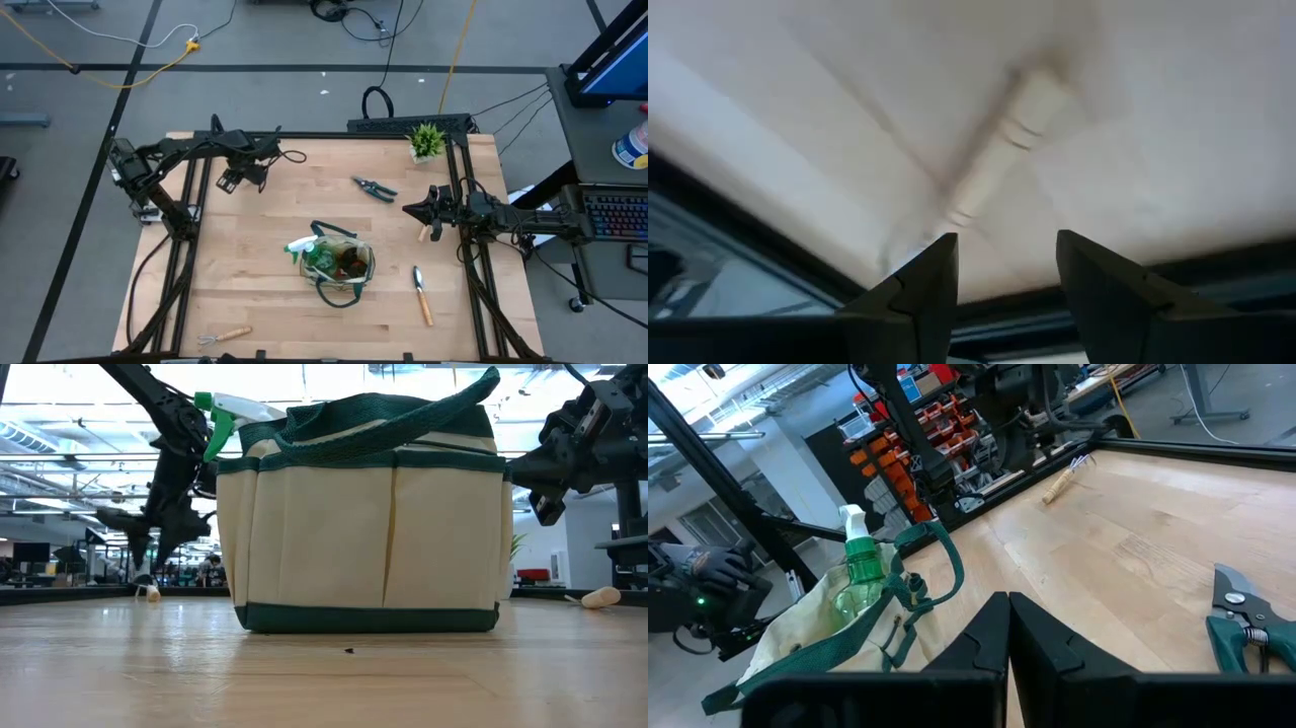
In the gripper's own frame, the wooden handle at <1001, 142>'s up/down displacement from the approach line is 22 mm up.
Ignoring sideways offset, the wooden handle at <1001, 142> is ahead of the fingertips along the tool axis by 56 mm.
